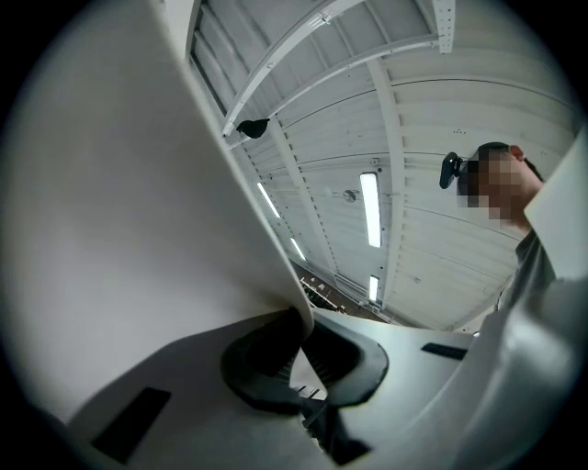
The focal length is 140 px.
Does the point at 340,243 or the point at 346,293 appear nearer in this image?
the point at 340,243

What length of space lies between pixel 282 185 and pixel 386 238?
2.118m

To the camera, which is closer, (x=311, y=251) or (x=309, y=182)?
(x=309, y=182)

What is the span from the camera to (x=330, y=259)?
326.9cm

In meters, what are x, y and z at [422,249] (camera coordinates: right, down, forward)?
(1.930, 0.193, 1.658)

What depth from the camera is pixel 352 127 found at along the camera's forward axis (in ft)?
4.399

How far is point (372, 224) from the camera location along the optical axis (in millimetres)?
1687

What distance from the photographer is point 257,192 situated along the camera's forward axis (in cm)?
327.6

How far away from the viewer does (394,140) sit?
115.7 centimetres

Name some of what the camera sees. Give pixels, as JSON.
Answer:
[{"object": "tablecloth", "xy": [138, 202]}]

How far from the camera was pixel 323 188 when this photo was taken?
7.258ft

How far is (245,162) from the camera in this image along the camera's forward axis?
2838mm

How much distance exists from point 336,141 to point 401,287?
2914 mm

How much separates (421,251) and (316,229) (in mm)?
1952

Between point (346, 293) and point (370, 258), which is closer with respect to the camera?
point (370, 258)

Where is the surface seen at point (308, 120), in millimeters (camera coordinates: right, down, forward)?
(189, -1586, 1568)

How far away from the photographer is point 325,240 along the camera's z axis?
2.962 m

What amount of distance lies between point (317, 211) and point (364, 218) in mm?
892
